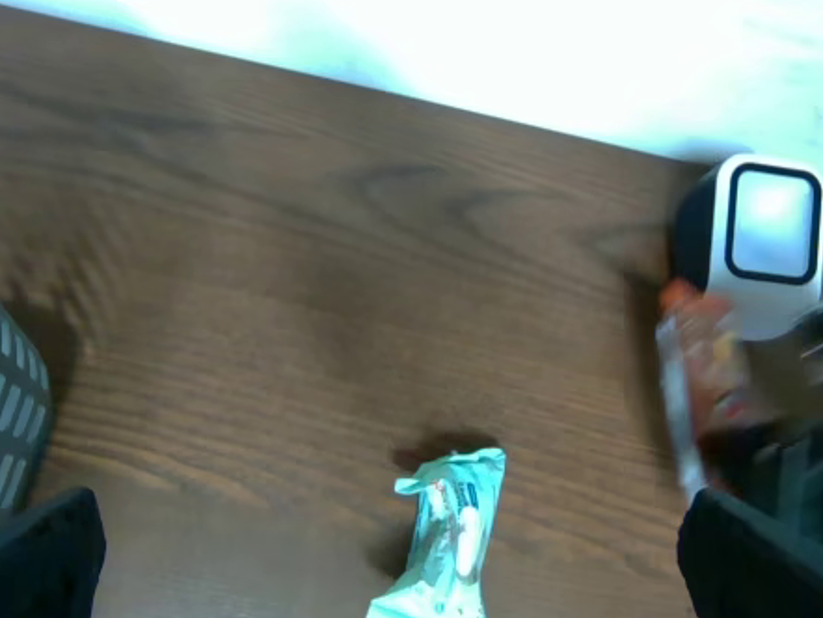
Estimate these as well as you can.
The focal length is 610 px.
Relative move from jaws to the mint-green plastic wipes packet?
That's 2.5 cm to the right, 23.5 cm down and 16.5 cm forward.
